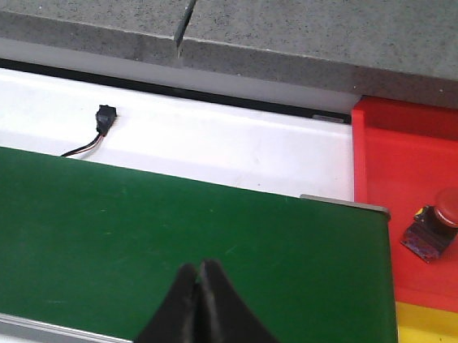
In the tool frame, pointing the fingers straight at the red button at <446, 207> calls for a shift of 213 mm to the right and 70 mm down.
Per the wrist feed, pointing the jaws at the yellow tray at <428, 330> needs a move down.
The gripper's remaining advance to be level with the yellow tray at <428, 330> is 195 mm.
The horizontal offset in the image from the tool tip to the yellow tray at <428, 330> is 203 mm to the right.
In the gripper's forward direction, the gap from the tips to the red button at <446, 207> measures 226 mm.
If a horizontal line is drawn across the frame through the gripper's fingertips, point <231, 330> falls below it.
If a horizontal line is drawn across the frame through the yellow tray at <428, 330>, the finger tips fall above it.
